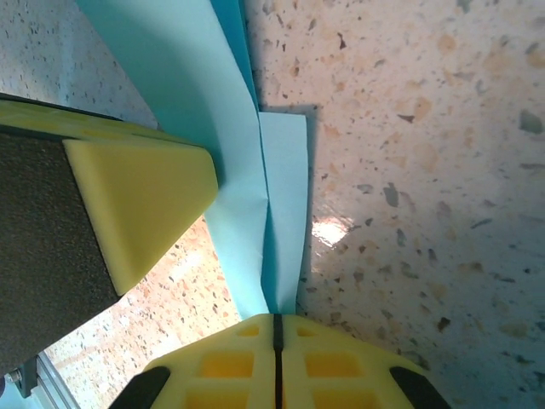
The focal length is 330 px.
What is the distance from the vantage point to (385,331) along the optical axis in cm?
7.9

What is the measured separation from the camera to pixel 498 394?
0.07 metres

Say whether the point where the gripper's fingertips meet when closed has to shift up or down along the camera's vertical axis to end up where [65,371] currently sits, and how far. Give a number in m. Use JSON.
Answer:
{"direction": "down", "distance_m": 0.087}

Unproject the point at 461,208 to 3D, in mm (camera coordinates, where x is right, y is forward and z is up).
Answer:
(36, 64, 0)

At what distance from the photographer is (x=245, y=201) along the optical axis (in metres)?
0.09

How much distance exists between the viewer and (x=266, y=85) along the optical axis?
0.276ft

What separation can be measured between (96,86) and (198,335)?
0.11 m

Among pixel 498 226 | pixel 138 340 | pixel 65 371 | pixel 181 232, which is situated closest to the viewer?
pixel 498 226

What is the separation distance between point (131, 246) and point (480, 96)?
7.4 cm

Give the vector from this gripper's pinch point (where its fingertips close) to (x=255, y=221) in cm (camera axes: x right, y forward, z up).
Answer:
(-0.7, 0.1, 3.1)

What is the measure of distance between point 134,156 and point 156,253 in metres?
0.02

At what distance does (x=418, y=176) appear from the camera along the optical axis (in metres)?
0.07

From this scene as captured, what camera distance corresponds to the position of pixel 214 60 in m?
0.09

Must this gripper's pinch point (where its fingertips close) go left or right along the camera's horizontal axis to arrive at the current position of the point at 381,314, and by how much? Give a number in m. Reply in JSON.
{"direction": "right", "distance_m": 0.024}

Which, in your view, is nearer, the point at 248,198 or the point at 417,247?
the point at 417,247

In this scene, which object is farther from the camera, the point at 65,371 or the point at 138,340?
the point at 65,371

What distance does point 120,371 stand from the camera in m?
0.18

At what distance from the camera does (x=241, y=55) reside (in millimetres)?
84

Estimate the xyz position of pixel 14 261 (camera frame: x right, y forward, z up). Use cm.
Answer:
(-4.6, 5.9, -0.9)

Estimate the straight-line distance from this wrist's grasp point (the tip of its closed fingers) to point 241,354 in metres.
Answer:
0.03

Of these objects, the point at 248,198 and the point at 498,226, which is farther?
the point at 248,198

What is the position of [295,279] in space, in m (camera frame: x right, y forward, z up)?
(0.006, 0.090, -0.019)

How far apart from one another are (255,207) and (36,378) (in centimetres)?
33.6

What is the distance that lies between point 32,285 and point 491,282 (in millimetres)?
87

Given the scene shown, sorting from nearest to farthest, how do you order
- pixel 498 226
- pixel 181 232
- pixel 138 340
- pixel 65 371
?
pixel 498 226
pixel 181 232
pixel 138 340
pixel 65 371

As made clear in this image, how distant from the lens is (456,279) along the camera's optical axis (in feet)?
0.22
